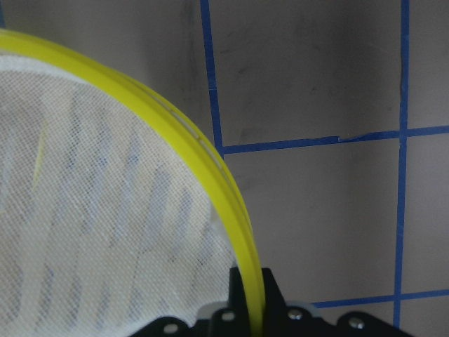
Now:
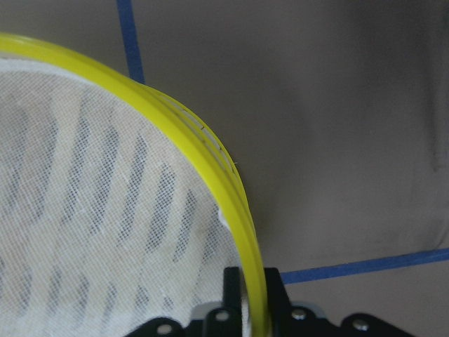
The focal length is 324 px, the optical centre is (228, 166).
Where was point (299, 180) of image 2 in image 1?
hidden
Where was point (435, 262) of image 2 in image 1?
hidden
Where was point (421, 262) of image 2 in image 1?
hidden
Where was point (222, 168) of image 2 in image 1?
moved
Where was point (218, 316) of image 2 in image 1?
on the gripper
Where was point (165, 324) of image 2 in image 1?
on the gripper
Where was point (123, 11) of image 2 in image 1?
out of view
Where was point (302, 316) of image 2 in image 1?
on the gripper
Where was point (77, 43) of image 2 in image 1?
out of view
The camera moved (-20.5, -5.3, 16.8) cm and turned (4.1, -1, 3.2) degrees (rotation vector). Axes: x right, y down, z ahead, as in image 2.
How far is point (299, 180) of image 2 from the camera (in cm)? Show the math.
Same point in image 1: hidden, so can't triangulate
Depth by eye ≈ 23.9 cm
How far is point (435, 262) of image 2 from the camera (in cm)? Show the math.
Same point in image 1: hidden, so can't triangulate
Depth by eye ≈ 25.1 cm
